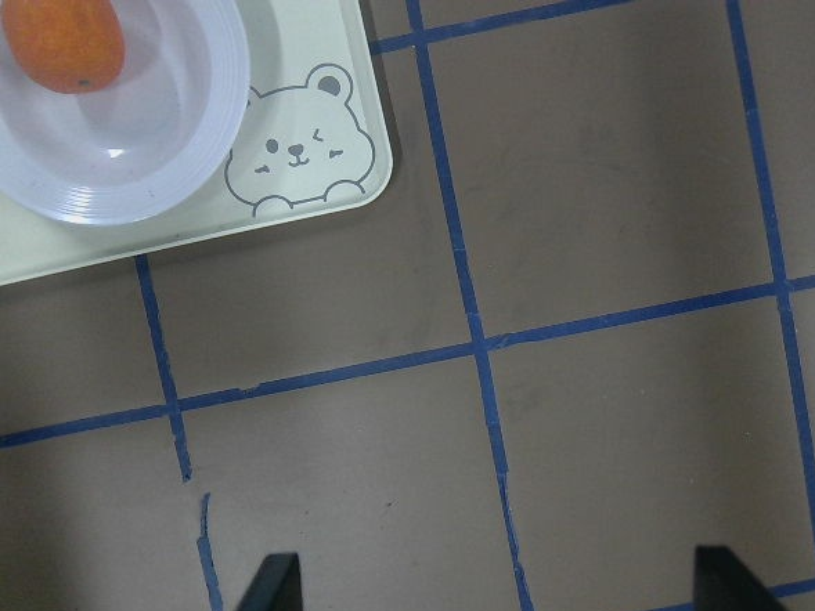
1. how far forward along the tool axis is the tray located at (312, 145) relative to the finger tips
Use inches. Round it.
Approximately 14 in.
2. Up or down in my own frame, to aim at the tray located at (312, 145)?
Shift up.
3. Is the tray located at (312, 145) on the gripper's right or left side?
Hmm, left.
